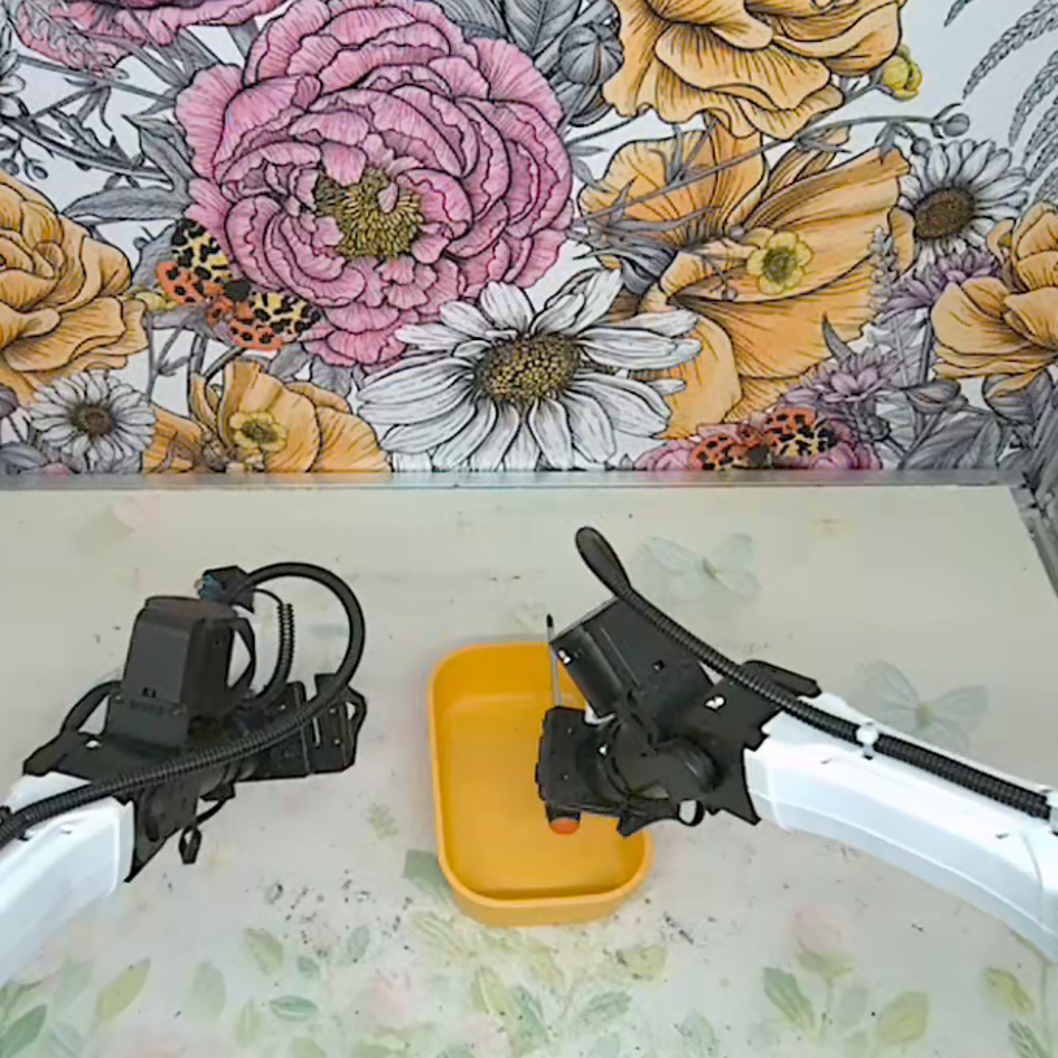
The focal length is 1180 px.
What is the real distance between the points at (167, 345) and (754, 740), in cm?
75.8
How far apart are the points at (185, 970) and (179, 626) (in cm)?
35.5
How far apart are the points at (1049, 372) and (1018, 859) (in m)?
0.843
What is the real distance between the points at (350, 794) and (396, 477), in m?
0.415
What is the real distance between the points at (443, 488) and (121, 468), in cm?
34.8
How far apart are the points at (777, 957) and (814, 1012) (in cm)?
4.8
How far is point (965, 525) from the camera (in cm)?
122.0
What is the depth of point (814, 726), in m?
0.598
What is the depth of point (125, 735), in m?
0.692
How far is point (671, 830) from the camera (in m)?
0.977
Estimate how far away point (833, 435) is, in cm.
124.9
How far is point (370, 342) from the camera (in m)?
1.148
